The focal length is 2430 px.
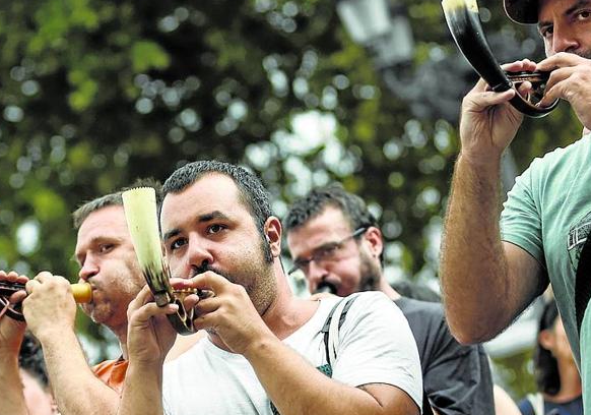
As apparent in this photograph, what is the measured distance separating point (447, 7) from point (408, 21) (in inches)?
531

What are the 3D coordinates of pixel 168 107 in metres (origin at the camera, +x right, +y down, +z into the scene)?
(-1.04, -0.82, 19.86)

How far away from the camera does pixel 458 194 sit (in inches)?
247

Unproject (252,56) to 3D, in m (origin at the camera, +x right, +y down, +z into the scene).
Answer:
(-0.35, -1.22, 19.65)

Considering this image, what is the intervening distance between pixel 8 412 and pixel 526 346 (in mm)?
12563

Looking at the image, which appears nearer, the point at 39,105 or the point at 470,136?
the point at 470,136

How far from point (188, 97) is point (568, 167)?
44.8 feet

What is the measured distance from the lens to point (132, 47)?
18291 millimetres

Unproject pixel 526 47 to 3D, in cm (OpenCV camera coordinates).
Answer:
(163, -113, 1711)

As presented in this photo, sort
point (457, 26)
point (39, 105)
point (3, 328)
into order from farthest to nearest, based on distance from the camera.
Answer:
point (39, 105), point (3, 328), point (457, 26)

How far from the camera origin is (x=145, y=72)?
63.6 feet

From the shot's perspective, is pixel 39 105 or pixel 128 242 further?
pixel 39 105

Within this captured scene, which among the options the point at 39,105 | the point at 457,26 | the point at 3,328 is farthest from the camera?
the point at 39,105

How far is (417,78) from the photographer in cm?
1658

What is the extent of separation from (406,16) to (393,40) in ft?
2.26

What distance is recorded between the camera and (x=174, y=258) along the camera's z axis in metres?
6.73

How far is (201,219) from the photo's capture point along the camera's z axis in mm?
6732

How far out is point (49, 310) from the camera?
7554mm

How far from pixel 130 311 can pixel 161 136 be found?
13.3 m

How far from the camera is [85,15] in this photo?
17.7 metres

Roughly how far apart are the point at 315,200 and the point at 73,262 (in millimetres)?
7331

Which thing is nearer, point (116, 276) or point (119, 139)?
point (116, 276)

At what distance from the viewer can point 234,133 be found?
20.3 m
